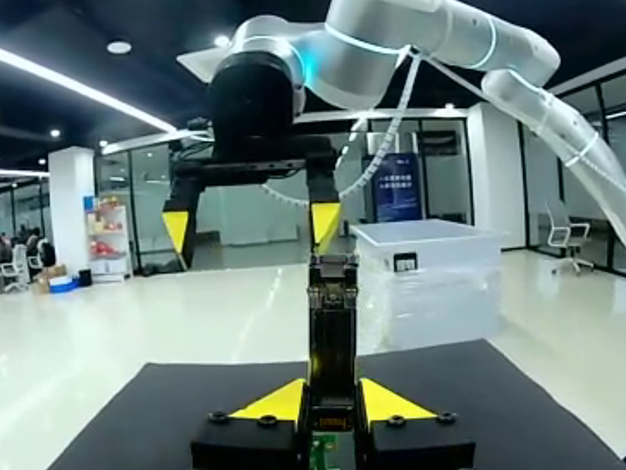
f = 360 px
Along the camera's viewing axis, pixel 336,40 is 37cm out.
Along the camera's viewing axis, pixel 227,305 is 380cm out.
Along the camera's viewing axis, the module seen at 331,319 is 11cm out.
Along the camera's viewing axis, pixel 422,33 is 37cm out.
Along the camera's viewing axis, pixel 169,150 is 576cm out.
Along the camera's viewing axis, pixel 184,228 is 25cm out.
Between pixel 74,174 and pixel 399,283, the one that comes first in depth is pixel 399,283.
